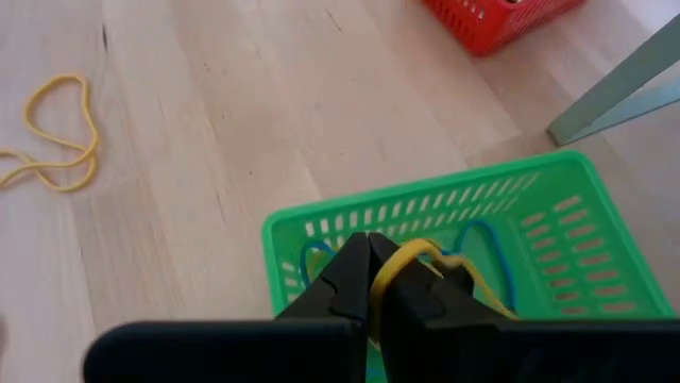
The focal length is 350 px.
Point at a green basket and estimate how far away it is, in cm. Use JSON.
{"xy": [318, 217], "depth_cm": 15.6}
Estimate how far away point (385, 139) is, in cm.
22.9
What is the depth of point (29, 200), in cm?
21.1
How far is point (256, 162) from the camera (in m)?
0.22
